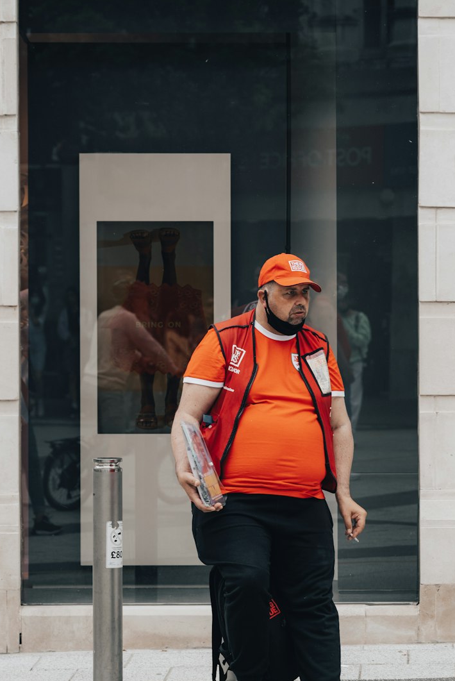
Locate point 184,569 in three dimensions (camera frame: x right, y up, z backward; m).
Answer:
(-0.25, -1.34, -14.12)

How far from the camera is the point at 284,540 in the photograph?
9772 mm

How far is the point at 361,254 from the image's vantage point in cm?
1405

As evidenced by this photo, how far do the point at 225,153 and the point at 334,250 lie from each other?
86 cm

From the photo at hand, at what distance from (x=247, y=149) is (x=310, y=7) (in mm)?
905

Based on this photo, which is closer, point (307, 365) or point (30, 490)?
point (307, 365)

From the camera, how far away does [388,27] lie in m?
13.9

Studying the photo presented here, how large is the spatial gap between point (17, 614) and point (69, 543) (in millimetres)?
744

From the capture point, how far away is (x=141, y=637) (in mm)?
13358

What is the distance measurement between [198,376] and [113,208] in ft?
14.7

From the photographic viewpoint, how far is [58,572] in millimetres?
13799

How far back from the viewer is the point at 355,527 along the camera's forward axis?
9.71 meters

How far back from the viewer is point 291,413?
9.73m

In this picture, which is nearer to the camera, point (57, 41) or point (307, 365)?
point (307, 365)

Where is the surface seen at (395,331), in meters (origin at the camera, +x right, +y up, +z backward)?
(0.97, 0.05, -13.93)

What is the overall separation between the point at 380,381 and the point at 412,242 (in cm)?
83

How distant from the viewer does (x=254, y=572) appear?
9.45m

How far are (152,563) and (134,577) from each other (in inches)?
6.0

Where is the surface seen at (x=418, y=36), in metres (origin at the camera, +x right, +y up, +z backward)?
(1.08, 1.72, -13.60)

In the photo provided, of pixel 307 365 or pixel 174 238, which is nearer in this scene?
pixel 307 365

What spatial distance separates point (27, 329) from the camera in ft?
45.4
